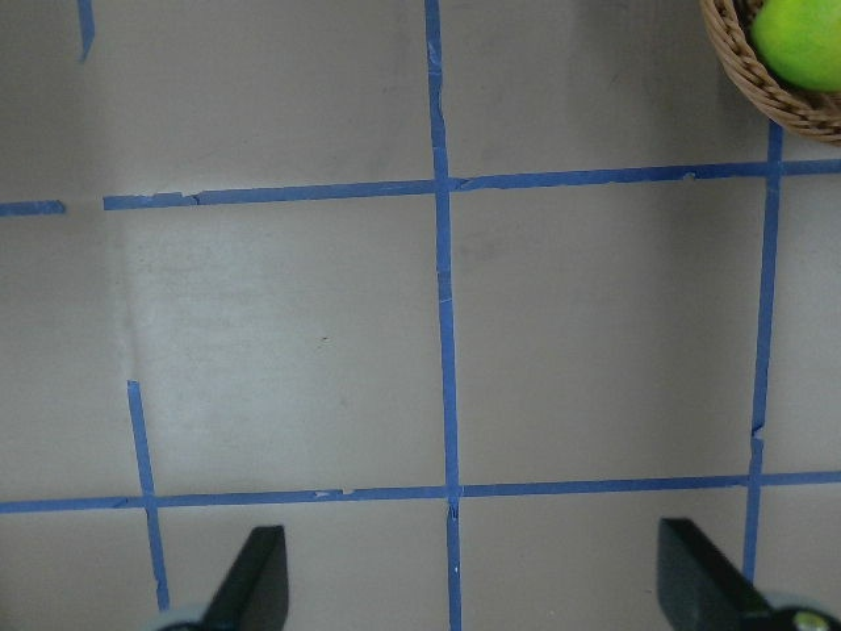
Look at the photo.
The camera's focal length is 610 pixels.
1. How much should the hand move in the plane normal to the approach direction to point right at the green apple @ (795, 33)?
right by 20.3cm / up by 19.8cm
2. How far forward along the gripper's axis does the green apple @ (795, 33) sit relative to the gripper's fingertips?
about 21.4cm
